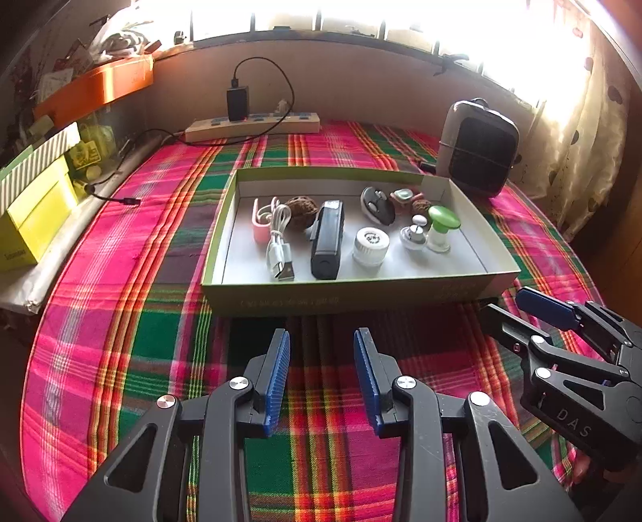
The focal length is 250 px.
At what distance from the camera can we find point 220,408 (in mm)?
63

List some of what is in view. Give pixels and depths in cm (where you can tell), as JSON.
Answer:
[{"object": "power strip", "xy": [253, 127], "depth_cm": 38.1}, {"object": "white cable", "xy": [279, 245]}, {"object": "plaid cloth", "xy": [120, 281], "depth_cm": 16.6}, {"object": "box", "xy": [353, 287], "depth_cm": 14.3}, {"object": "black case", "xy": [327, 241], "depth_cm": 17.1}, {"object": "white cap", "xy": [371, 245], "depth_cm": 18.5}]

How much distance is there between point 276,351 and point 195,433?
4.7cm

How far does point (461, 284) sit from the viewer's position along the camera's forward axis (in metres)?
0.157

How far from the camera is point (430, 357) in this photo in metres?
0.150

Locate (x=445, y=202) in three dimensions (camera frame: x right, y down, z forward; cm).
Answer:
(15.2, -8.6, 26.6)

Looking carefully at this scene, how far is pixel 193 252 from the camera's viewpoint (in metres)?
0.195

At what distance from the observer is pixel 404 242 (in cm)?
20.7

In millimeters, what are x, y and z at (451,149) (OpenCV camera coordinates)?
(179, -169, 276)

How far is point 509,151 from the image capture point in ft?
0.793

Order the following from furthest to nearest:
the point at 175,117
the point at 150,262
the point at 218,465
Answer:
the point at 175,117
the point at 150,262
the point at 218,465

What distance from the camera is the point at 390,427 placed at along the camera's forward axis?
6.4 cm

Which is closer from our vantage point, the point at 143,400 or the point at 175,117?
the point at 143,400

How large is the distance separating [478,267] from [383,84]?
47.8cm

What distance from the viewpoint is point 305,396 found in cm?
13.0

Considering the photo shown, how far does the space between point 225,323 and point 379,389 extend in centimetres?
11.7

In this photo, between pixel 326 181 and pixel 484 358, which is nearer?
pixel 484 358

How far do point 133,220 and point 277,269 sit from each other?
203 millimetres
